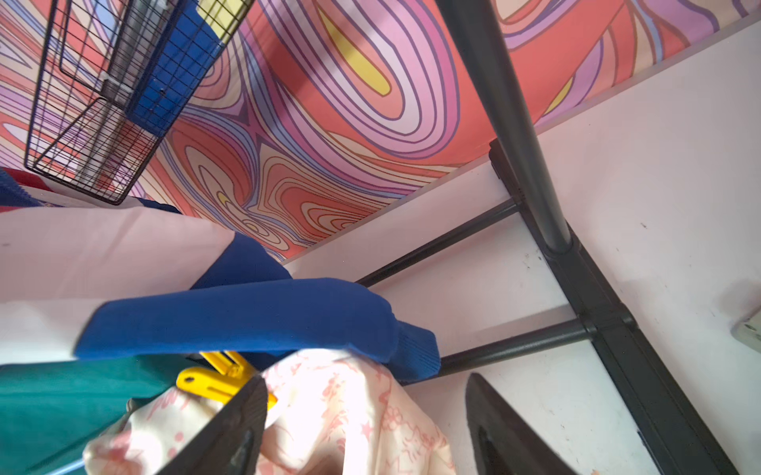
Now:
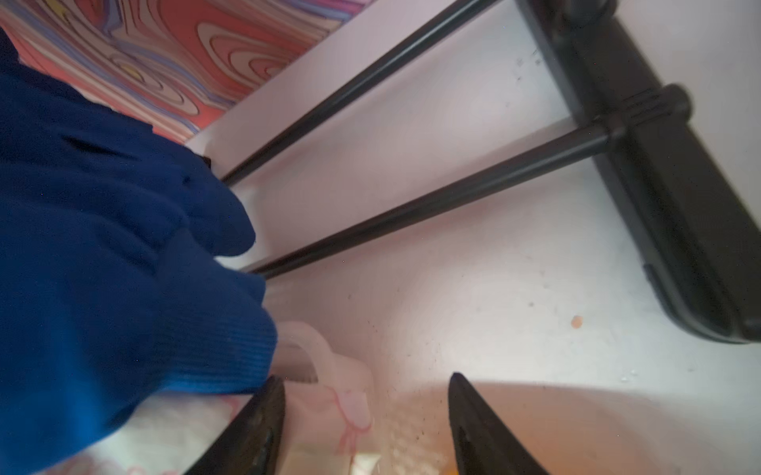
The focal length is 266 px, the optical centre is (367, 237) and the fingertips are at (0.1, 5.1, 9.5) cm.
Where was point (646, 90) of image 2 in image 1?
[604, 305]
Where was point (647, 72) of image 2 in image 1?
[605, 292]
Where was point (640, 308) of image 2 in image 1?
[643, 469]
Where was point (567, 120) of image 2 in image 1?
[567, 307]
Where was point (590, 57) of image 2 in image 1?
[566, 275]
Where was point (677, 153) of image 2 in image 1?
[630, 354]
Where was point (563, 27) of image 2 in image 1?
[547, 250]
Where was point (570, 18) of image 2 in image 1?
[550, 246]
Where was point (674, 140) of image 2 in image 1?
[627, 345]
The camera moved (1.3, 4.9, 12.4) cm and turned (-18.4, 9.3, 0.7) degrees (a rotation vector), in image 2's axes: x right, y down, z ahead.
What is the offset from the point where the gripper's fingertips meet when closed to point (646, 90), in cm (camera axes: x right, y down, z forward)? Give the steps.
In image 1: (604, 305)
Lens distortion: small, but non-square pixels can throw off triangulation
Depth ≈ 15.1 cm
Right of the camera ≈ 15.8 cm
Down from the camera ≈ -7.8 cm
From the fingertips = (right, down, depth) - fingertips = (15.8, -7.8, 15.1) - (0.1, 5.1, 9.5) = (15.7, -12.9, 5.6) cm
Between the fingers? no
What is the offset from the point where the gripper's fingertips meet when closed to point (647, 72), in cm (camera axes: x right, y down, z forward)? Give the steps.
In image 1: (605, 292)
Lens distortion: small, but non-square pixels can throw off triangulation
Depth ≈ 15.3 cm
Right of the camera ≈ 16.1 cm
Down from the camera ≈ -8.8 cm
From the fingertips = (right, down, depth) - fingertips = (16.1, -8.8, 15.3) - (0.1, 5.1, 9.5) = (16.0, -13.9, 5.8) cm
Between the fingers? no
